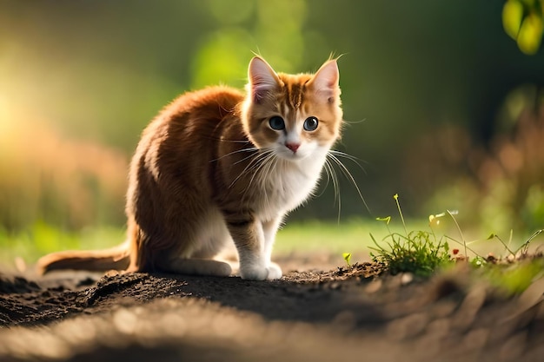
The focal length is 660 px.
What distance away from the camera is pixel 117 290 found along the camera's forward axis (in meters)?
2.75

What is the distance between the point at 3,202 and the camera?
5629mm

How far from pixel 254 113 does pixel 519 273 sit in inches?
47.9

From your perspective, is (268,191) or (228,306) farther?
(268,191)

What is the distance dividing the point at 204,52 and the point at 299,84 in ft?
16.4

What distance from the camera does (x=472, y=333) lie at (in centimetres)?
177

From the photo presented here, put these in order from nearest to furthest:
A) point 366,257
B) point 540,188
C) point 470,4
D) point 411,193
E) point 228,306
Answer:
point 228,306 < point 366,257 < point 540,188 < point 411,193 < point 470,4

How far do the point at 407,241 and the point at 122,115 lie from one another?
17.3 ft

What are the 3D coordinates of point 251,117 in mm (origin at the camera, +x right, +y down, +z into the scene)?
(-84, -260, 2727)

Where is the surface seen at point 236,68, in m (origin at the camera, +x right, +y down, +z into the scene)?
(-0.38, -1.23, 7.23)

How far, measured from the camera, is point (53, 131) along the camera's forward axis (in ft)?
19.5

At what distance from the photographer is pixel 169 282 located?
106 inches

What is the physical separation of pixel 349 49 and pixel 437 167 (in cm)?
217

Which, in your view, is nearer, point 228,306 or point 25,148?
point 228,306

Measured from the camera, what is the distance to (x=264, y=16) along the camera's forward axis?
7746mm

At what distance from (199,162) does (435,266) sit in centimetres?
109

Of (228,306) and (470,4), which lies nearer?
(228,306)

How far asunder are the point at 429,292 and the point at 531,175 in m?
3.59

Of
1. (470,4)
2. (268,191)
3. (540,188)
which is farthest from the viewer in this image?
(470,4)

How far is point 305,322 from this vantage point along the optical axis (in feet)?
6.27

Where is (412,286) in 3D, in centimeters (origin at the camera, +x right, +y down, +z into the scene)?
(46, 34, 216)

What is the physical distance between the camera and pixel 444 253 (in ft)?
8.35

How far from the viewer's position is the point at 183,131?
2.98m
